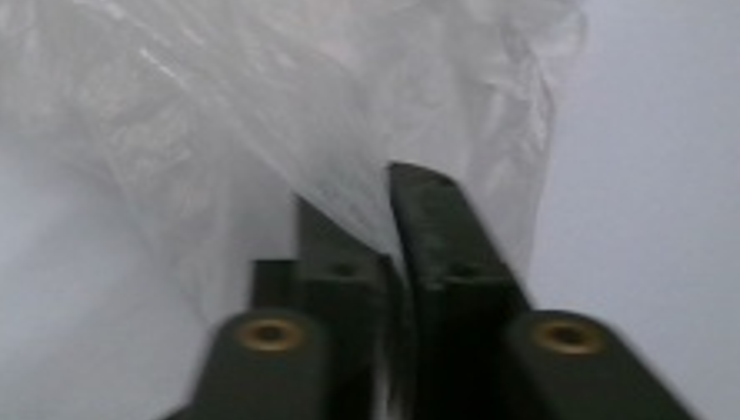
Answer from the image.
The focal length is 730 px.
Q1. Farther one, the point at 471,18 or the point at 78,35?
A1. The point at 471,18

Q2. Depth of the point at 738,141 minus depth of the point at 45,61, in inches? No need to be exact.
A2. 2 in

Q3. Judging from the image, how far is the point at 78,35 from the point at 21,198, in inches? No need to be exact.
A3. 1 in

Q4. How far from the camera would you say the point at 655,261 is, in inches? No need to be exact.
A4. 5 in

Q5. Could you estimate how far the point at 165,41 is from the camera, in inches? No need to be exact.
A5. 4 in

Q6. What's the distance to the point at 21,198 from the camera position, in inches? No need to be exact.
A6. 4 in

